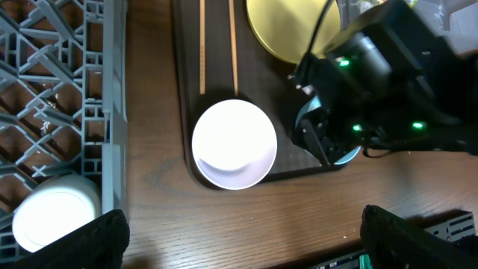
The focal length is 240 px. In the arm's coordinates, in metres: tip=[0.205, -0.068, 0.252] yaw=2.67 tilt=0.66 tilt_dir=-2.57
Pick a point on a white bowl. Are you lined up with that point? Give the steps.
White bowl: at (234, 139)
Going straight down, the gripper lands at: (170, 176)
Gap right in the picture ≈ 0.090 m
Gap up in the picture ≈ 0.055 m
Picture right, in the arm's axes = (cos(yaw), sin(yaw)) = (cos(2.67), sin(2.67)) = (-0.891, 0.454)
Picture up, in the arm's axes = (-sin(yaw), cos(yaw)) = (-0.454, -0.891)
Move = gap right * picture right + gap up * picture up = 0.090 * (-0.891, 0.454) + 0.055 * (-0.454, -0.891) = (-0.105, -0.008) m
New position = tip + move = (0.205, -0.068) + (-0.105, -0.008) = (0.100, -0.076) m
Distance to move = sqrt((-0.105)^2 + (-0.008)^2) = 0.105 m
Lined up (within 0.02 m)? 0.105 >= 0.02, so no
